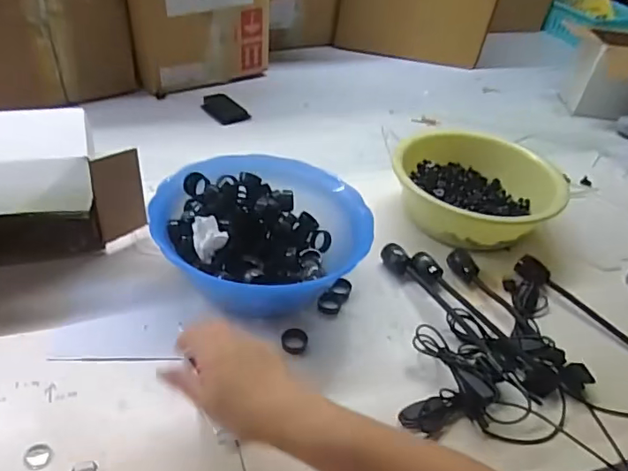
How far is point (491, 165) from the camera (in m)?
0.692
